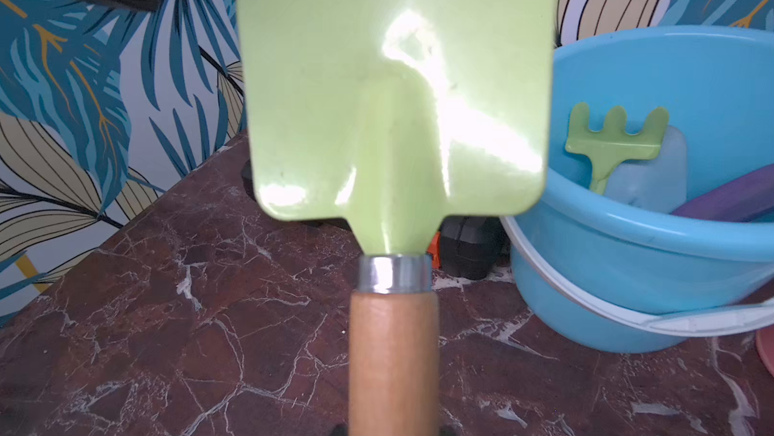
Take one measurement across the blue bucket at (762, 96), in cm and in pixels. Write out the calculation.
True span: about 22.4 cm
Edge pixels: (684, 26), (684, 339)
Apparent span = 339 - 26 = 313 px
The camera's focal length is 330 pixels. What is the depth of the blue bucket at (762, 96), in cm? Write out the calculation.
Depth = focal length * true span / apparent span = 330 * 22.4 / 313 = 23.6 cm
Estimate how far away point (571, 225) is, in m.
0.20
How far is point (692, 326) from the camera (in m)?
0.20
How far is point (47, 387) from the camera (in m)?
0.39
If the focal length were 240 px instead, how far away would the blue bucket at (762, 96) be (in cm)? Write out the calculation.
Depth = focal length * true span / apparent span = 240 * 22.4 / 313 = 17.2 cm
